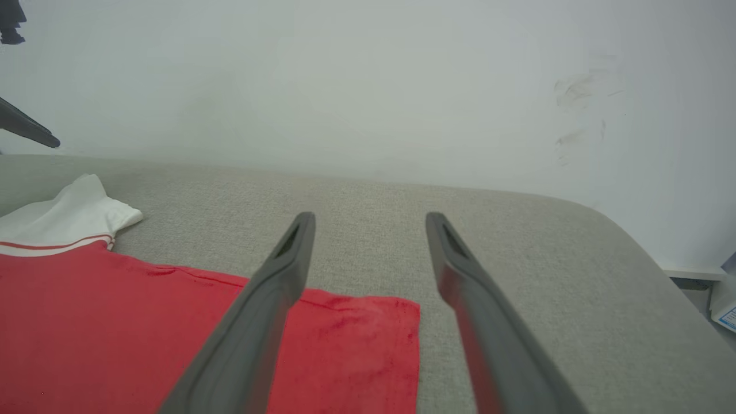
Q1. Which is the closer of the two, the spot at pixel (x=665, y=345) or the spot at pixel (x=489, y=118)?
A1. the spot at pixel (x=665, y=345)

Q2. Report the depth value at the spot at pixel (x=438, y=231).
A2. approx. 9.5 centimetres

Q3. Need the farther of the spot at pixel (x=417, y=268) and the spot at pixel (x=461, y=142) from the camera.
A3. the spot at pixel (x=461, y=142)

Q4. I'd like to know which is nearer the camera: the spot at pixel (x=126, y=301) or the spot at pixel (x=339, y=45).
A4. the spot at pixel (x=126, y=301)

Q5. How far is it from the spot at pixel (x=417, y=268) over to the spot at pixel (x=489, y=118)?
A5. approx. 37.4 centimetres

